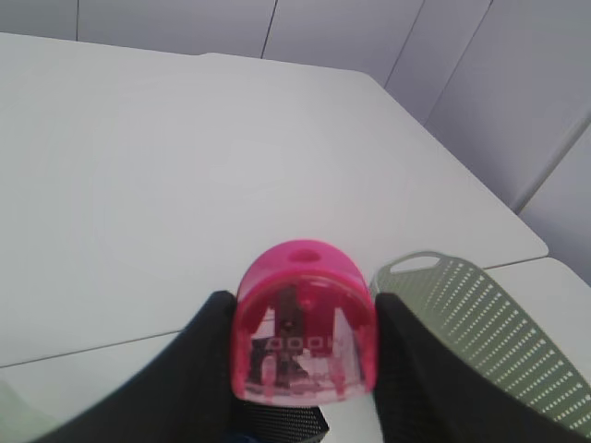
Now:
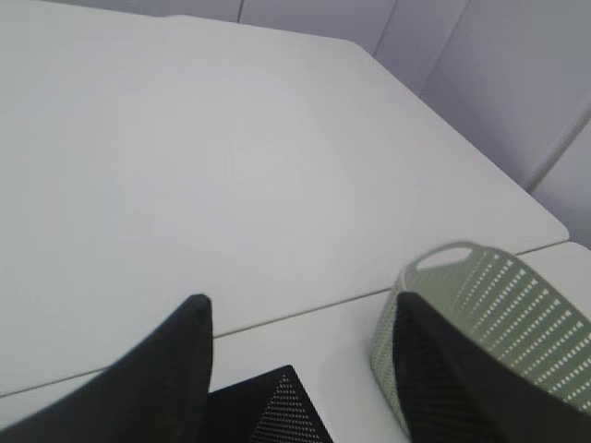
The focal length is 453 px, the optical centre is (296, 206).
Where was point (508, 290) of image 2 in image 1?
[470, 292]
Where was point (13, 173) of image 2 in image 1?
[82, 190]
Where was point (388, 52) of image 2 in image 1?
[397, 81]
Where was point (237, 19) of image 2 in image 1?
[261, 56]
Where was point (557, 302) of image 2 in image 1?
[507, 302]
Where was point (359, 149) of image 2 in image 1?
[361, 172]
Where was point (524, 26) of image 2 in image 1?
[515, 64]
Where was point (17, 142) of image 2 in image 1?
[83, 166]
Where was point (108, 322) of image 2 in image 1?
[153, 304]
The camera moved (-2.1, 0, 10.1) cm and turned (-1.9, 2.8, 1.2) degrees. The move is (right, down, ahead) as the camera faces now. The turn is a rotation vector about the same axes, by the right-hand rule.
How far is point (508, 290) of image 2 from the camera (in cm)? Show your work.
Same point in image 1: (470, 292)
Lens distortion: small
With the camera's turn undone = (470, 292) rotated by (1.9, -2.8, -1.2) degrees = (446, 272)
Parallax in x = 446 - 508 = -62 px
Pixels from centre = 446 - 296 = 150 px
Depth = (focal length * move right - pixels from centre * move ahead) / parallax = (453 * (-2.1) - 150 * 10.1) / (-62) = (-951.3 - 1515) / (-62) = -2466.3 / (-62) = 39.8 cm
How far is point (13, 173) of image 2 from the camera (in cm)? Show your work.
Same point in image 1: (82, 190)
Lens distortion: small
With the camera's turn undone = (82, 190) rotated by (1.9, -2.8, -1.2) degrees = (53, 179)
Parallax in x = 53 - 13 = 40 px
Pixels from centre = 53 - 296 = -243 px
Depth = (focal length * move right - pixels from centre * move ahead) / parallax = (453 * (-2.1) - (-243) * 10.1) / 40 = (-951.3 - (-2454.3)) / 40 = 1503 / 40 = 37.6 cm
